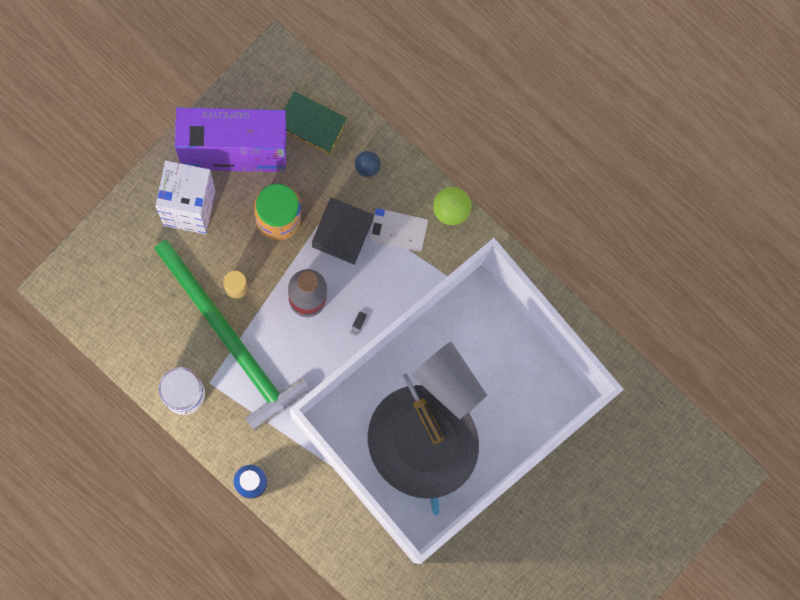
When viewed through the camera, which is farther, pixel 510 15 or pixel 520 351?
pixel 510 15

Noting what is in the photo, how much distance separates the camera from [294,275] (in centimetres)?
341.2

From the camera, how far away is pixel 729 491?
3.548 meters

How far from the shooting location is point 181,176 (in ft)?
11.025

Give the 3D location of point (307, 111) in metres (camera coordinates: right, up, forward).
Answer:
(-0.148, 0.301, 3.560)

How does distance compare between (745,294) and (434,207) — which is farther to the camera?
(745,294)

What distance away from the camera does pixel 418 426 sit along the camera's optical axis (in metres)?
3.431

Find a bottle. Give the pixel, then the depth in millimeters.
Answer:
(250, 481), 3413 millimeters

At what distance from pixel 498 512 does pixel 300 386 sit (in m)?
0.372

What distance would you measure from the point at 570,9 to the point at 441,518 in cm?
146.2

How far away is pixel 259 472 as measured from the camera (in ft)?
11.279

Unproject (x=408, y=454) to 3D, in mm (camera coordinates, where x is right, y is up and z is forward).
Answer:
(13, -239, 3444)

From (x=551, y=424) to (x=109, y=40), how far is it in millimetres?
1495

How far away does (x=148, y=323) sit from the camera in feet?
11.608

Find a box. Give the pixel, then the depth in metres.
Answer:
(185, 197), 3.357 metres

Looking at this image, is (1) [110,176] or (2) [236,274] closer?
(2) [236,274]

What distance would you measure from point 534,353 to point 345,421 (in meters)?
0.321

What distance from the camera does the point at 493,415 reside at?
3.542 meters

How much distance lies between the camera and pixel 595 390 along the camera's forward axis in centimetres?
350.3
